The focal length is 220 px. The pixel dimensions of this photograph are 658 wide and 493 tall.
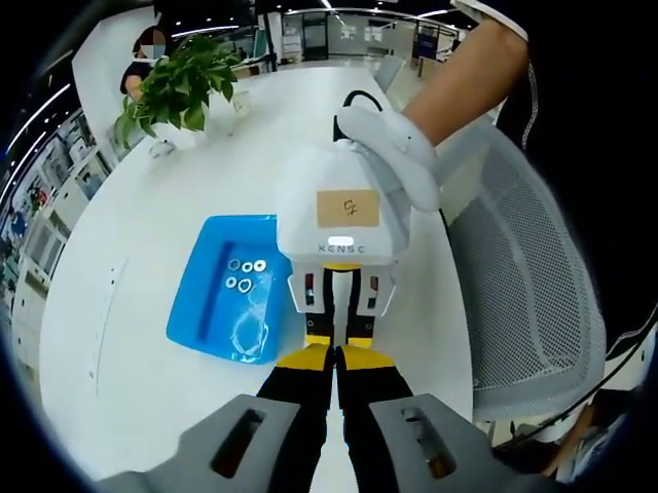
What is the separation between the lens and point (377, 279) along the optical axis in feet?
0.529

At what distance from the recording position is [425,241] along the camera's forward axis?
29.2cm

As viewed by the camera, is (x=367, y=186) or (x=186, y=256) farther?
(x=186, y=256)

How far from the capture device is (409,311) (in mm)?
236

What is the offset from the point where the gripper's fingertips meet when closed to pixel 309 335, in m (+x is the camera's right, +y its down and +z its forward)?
(-0.024, 0.016, 0.058)

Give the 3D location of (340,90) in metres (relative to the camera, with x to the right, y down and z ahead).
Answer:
(0.027, -0.649, 0.727)

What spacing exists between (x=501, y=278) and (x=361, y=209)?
0.879ft

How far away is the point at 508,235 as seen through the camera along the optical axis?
0.232 metres

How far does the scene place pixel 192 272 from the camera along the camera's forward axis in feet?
0.713

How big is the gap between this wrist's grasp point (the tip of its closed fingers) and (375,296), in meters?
0.060

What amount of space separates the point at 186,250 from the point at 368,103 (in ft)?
2.350

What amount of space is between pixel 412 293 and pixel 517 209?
0.195 metres

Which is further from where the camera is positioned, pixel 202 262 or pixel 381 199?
pixel 202 262

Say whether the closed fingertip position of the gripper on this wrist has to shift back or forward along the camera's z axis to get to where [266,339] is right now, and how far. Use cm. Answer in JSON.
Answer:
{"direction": "forward", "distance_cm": 5.9}

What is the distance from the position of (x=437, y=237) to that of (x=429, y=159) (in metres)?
0.247

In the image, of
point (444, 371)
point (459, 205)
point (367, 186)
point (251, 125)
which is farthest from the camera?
point (251, 125)

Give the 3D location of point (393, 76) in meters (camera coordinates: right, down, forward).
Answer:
(0.262, -0.763, 0.717)

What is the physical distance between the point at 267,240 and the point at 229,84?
508 millimetres

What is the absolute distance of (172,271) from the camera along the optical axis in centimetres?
26.6

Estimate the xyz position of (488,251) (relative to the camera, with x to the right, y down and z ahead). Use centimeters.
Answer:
(23.1, 0.5, 26.5)

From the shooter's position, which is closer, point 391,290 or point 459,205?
point 391,290

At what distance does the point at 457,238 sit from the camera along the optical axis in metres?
0.348

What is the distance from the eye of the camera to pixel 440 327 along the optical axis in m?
0.223

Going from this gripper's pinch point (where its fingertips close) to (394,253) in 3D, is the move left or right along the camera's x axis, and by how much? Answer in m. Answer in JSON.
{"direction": "right", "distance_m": 0.022}

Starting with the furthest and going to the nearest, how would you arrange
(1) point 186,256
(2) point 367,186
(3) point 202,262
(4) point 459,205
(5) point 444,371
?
(4) point 459,205 > (1) point 186,256 > (3) point 202,262 > (5) point 444,371 > (2) point 367,186

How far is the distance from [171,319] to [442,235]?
14.58 inches

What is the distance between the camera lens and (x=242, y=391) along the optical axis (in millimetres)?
182
